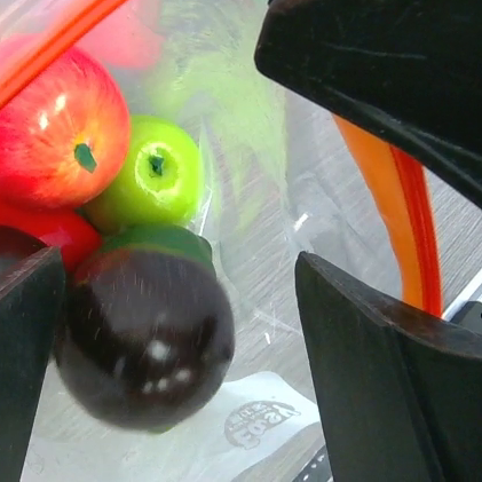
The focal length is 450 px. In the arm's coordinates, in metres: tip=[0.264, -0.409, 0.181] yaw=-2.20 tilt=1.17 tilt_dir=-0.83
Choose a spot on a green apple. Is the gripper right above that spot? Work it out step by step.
Green apple: pixel (156, 175)
Going straight down, the gripper lands at: (177, 260)
Error right in the image ≈ 0.021 m, after correcting for the viewing angle (in raw pixels, the point is left of the landing spot)
Error up in the image ≈ 0.053 m
Image right, in the arm's axes = (cos(yaw), sin(yaw)) = (cos(-2.20), sin(-2.20)) = (-0.589, -0.808)
Image up, in the arm's axes = (-sin(yaw), cos(yaw)) = (0.808, -0.589)
Move = error right · image right + error up · image up = 0.021 · (-0.589, -0.808) + 0.053 · (0.808, -0.589) = (0.030, -0.048) m
Goal = tip + move = (0.264, -0.409) + (0.030, -0.048) = (0.294, -0.457) m
Distance to move = √(0.030² + (-0.048)²) = 0.057 m
Lined up (within 0.02 m)? 0.057 ≥ 0.02, so no
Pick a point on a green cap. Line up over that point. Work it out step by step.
Green cap: pixel (168, 239)
Going straight down, the gripper lands at: (177, 260)
Error right in the image ≈ 0.009 m
Error up in the image ≈ 0.011 m
Image right, in the arm's axes = (cos(yaw), sin(yaw)) = (cos(-2.20), sin(-2.20)) = (-0.589, -0.808)
Image up, in the arm's axes = (-sin(yaw), cos(yaw)) = (0.808, -0.589)
Move = error right · image right + error up · image up = 0.009 · (-0.589, -0.808) + 0.011 · (0.808, -0.589) = (0.004, -0.014) m
Goal = tip + move = (0.264, -0.409) + (0.004, -0.014) = (0.268, -0.423) m
Distance to move = √(0.004² + (-0.014)²) = 0.015 m
Lined up already (within 0.02 m)? 0.015 < 0.02, so yes
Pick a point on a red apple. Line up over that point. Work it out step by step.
Red apple: pixel (41, 127)
Going straight down, the gripper lands at: (177, 260)
Error right in the image ≈ -0.043 m
Error up in the image ≈ 0.052 m
Image right, in the arm's axes = (cos(yaw), sin(yaw)) = (cos(-2.20), sin(-2.20)) = (-0.589, -0.808)
Image up, in the arm's axes = (-sin(yaw), cos(yaw)) = (0.808, -0.589)
Move = error right · image right + error up · image up = -0.043 · (-0.589, -0.808) + 0.052 · (0.808, -0.589) = (0.067, 0.004) m
Goal = tip + move = (0.264, -0.409) + (0.067, 0.004) = (0.331, -0.405) m
Distance to move = √(0.067² + 0.004²) = 0.067 m
Lined up already (within 0.02 m)? 0.067 ≥ 0.02, so no
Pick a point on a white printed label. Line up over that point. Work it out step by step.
White printed label: pixel (259, 426)
Going straight down, the gripper lands at: (177, 260)
Error right in the image ≈ 0.137 m
Error up in the image ≈ -0.095 m
Image right, in the arm's axes = (cos(yaw), sin(yaw)) = (cos(-2.20), sin(-2.20)) = (-0.589, -0.808)
Image up, in the arm's axes = (-sin(yaw), cos(yaw)) = (0.808, -0.589)
Move = error right · image right + error up · image up = 0.137 · (-0.589, -0.808) + (-0.095) · (0.808, -0.589) = (-0.157, -0.055) m
Goal = tip + move = (0.264, -0.409) + (-0.157, -0.055) = (0.107, -0.464) m
Distance to move = √((-0.157)² + (-0.055)²) = 0.166 m
Lined up already (within 0.02 m)? 0.166 ≥ 0.02, so no
